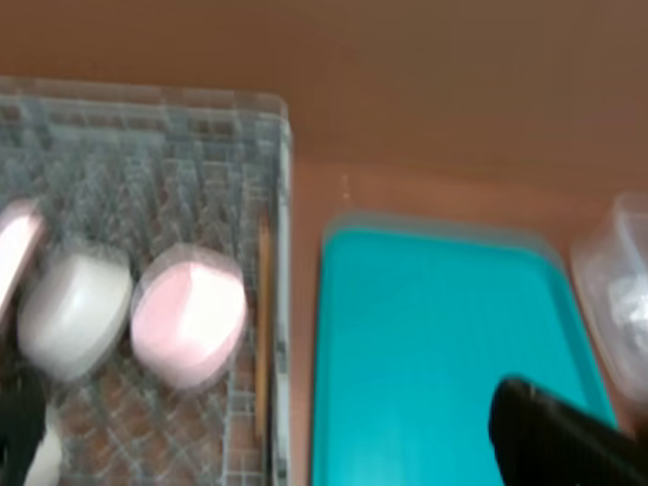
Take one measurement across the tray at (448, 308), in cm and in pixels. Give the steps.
Real span ≈ 30.9 cm
Edge pixels: (317, 351), (591, 351)
Span in the image = 591 - 317 = 274 px
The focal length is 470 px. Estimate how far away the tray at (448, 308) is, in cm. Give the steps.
Depth = focal length * real span / span in the image = 470 * 30.9 / 274 = 53.0 cm
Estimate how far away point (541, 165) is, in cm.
68.1
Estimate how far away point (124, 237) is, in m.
0.565
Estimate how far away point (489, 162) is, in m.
0.690
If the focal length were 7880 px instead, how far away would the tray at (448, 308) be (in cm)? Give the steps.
Depth = focal length * real span / span in the image = 7880 * 30.9 / 274 = 888.7 cm
